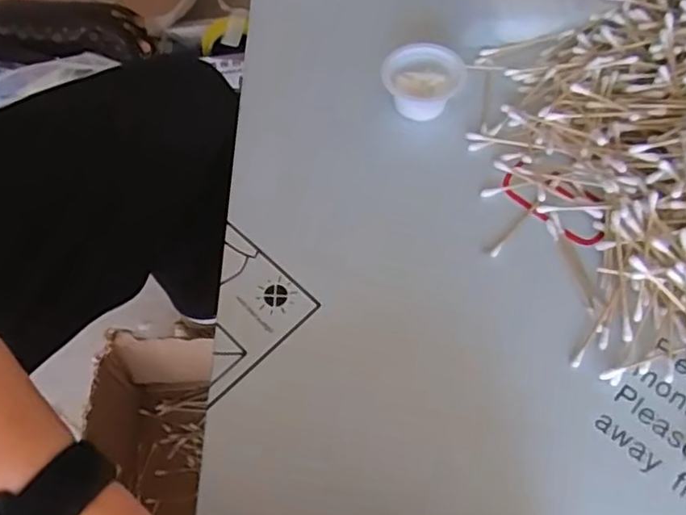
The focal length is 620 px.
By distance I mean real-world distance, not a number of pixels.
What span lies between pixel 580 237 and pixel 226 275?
0.214m

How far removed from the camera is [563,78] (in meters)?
0.423

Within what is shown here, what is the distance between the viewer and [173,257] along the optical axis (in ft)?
1.796

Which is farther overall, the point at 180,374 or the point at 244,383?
the point at 180,374

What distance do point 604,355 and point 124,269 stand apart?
0.400m

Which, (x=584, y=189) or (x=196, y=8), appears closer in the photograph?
(x=584, y=189)

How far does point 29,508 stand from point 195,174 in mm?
310

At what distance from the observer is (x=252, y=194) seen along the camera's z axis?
494mm

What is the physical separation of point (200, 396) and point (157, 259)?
29.0 cm

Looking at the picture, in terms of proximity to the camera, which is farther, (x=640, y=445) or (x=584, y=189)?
(x=584, y=189)

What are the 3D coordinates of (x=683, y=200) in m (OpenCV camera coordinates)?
(0.192, -0.032, 0.353)

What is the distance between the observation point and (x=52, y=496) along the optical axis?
0.759ft

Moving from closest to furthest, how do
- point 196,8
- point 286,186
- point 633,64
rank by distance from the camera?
point 633,64 < point 286,186 < point 196,8

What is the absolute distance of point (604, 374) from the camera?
13.02 inches

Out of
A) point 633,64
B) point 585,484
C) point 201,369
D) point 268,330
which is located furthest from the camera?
point 201,369

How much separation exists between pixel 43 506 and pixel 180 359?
480 mm

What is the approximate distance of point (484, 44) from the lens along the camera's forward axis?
0.453 meters

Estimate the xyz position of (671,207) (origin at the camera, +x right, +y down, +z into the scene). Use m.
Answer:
(0.187, -0.029, 0.356)

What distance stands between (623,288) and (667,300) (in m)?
0.023

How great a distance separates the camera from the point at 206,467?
0.324 meters

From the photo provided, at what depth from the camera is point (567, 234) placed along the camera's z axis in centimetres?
37.6

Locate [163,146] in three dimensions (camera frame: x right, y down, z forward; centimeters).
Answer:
(-14.0, -8.7, 47.7)

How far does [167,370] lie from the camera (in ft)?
2.333
